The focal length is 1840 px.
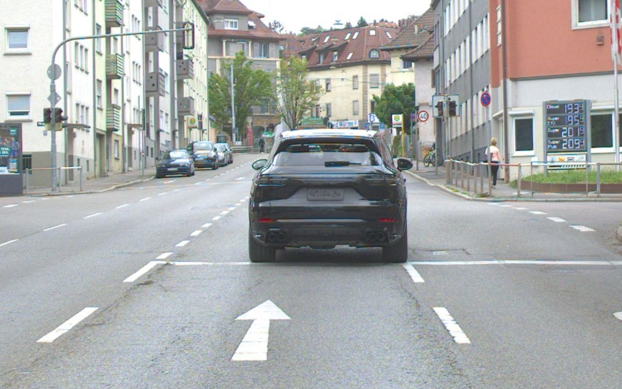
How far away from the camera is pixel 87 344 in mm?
13941

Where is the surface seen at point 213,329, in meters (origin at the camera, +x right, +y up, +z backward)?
(-0.80, -1.10, -15.04)

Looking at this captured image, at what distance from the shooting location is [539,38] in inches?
2530

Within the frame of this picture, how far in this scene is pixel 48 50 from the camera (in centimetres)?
7313

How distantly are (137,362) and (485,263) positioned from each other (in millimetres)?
10737

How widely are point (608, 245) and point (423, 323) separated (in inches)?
435

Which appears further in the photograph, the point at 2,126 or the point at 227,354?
the point at 2,126

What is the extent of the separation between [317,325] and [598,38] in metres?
48.5

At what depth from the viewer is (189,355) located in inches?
520

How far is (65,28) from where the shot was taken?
73048mm

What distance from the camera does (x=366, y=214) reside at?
71.1 ft

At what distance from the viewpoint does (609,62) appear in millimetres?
62084

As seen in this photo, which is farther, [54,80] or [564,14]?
[54,80]

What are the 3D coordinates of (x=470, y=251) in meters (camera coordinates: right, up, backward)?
(2.22, -0.79, -25.62)

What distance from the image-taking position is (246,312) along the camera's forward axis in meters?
16.5

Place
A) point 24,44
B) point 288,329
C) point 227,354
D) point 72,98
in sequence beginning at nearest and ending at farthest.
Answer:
point 227,354
point 288,329
point 72,98
point 24,44

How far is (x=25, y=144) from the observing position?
216ft

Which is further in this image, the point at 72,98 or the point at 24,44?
the point at 24,44

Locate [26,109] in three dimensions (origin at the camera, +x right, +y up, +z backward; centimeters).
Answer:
(-1131, 336, -7315)

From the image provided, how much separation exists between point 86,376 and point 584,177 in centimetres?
4104

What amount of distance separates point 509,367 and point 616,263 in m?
10.7

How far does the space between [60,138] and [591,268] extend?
52824 mm

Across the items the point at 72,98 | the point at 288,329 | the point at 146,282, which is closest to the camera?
the point at 288,329
